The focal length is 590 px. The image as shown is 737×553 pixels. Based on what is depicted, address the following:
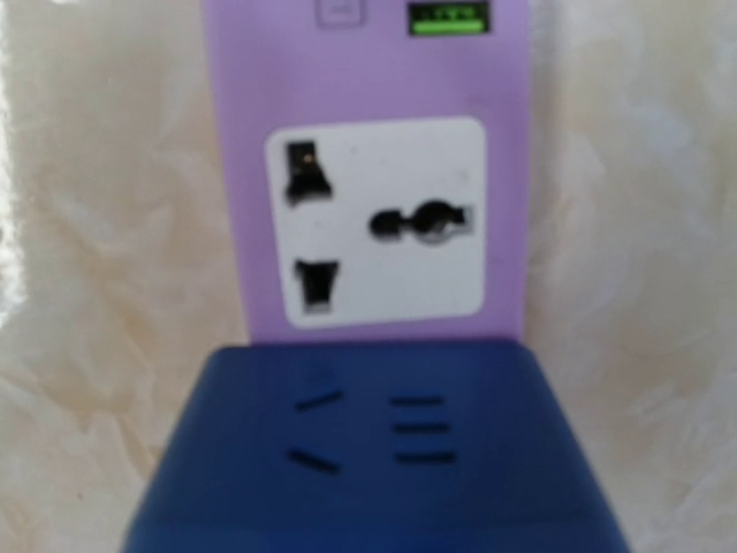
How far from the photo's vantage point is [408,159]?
10.2 cm

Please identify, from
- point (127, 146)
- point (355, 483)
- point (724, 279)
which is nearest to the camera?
point (355, 483)

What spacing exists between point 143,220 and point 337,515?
2.71 inches

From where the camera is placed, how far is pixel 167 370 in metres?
0.126

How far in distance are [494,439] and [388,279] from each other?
0.036m

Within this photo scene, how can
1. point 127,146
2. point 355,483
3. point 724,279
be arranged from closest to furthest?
1. point 355,483
2. point 127,146
3. point 724,279

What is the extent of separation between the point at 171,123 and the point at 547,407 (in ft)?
0.279

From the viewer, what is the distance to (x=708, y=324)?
0.137 meters

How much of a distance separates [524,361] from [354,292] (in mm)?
35

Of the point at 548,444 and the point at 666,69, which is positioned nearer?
the point at 548,444

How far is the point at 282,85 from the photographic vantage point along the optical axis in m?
0.096

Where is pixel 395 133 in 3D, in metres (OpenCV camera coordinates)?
(0.006, -0.025, 0.100)

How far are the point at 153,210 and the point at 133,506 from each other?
0.081 m

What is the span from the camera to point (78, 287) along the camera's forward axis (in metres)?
0.116

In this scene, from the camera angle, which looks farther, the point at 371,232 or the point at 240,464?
the point at 371,232

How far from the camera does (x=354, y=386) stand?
0.103 meters

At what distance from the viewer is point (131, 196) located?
0.109 meters

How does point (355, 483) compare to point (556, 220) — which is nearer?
point (355, 483)

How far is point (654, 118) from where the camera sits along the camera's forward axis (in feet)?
0.372

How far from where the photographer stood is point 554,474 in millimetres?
83

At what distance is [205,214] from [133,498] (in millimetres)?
80

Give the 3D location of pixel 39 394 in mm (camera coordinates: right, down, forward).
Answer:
(-75, 27, 125)

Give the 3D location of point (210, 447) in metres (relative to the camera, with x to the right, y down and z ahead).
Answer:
(-0.024, 0.026, 0.088)
